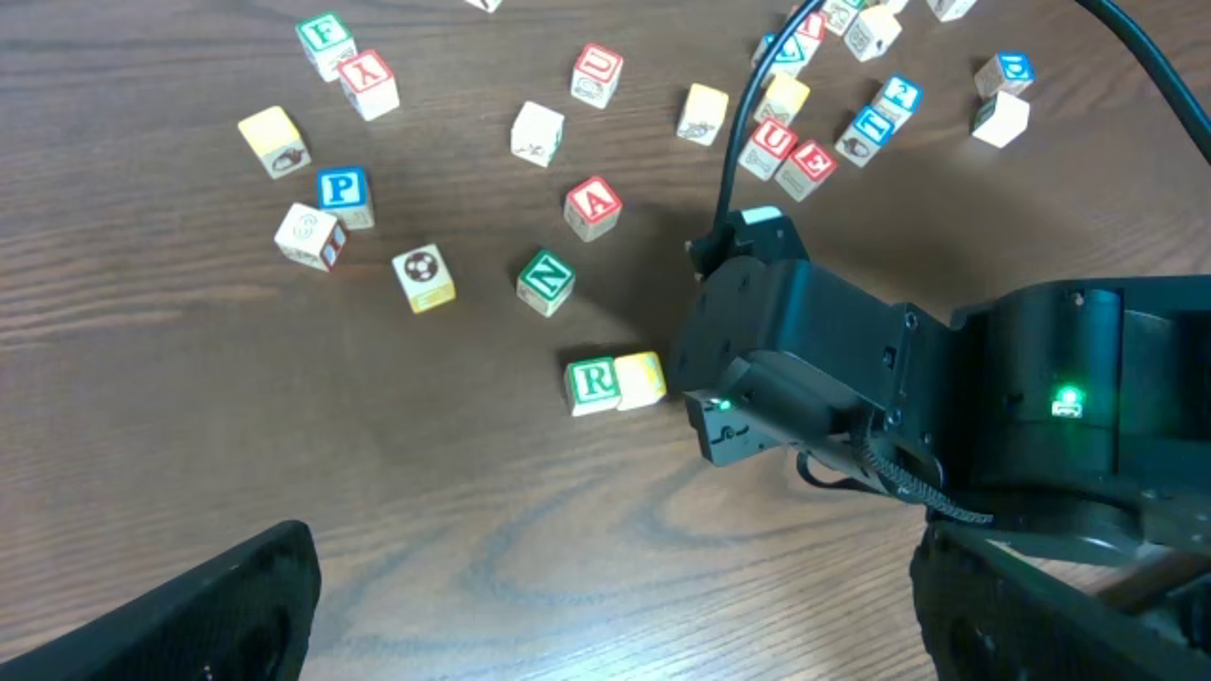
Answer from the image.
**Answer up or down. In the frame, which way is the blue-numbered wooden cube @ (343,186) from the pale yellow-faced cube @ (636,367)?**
Up

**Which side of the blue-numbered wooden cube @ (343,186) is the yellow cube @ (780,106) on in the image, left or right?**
Right

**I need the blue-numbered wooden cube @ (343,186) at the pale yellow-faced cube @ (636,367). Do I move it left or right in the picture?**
Right

